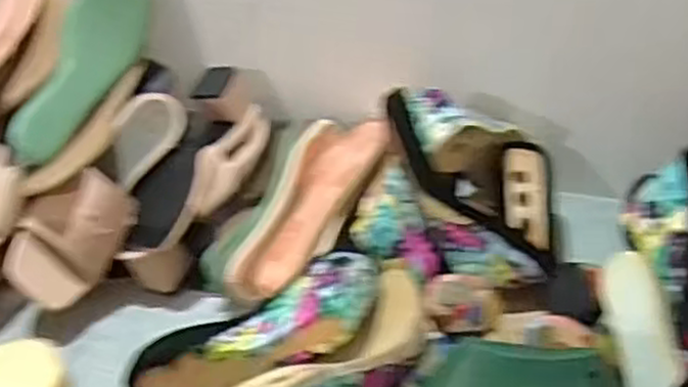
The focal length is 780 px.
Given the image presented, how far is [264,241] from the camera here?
763 millimetres

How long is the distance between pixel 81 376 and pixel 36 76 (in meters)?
0.322

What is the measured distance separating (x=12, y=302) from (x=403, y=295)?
0.422 metres

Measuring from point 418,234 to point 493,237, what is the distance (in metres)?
0.069

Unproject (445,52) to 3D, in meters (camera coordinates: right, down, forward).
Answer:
(0.115, -0.160, 0.895)

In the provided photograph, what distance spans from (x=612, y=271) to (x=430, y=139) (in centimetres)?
19.5

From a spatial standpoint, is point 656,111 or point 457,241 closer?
point 457,241

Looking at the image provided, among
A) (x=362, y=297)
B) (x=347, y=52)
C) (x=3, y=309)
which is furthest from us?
(x=347, y=52)

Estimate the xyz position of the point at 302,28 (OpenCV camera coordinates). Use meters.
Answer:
(-0.047, -0.184, 0.871)

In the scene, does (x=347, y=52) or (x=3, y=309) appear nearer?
(x=3, y=309)

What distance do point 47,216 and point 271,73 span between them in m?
0.296

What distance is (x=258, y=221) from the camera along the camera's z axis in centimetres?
77.3

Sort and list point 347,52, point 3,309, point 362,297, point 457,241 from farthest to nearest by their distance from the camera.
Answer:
point 347,52, point 3,309, point 457,241, point 362,297

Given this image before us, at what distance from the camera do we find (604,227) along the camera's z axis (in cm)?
86.1

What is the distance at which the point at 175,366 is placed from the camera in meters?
0.647

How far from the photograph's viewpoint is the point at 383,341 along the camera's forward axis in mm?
650

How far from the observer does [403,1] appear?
869 millimetres

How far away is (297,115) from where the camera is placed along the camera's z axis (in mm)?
896

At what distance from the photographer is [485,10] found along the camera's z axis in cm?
89.2

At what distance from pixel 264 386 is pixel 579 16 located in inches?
21.89

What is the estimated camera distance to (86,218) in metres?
0.730

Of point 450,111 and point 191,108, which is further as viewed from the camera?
point 191,108

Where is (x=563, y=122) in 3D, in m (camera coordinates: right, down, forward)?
(0.248, -0.080, 0.895)
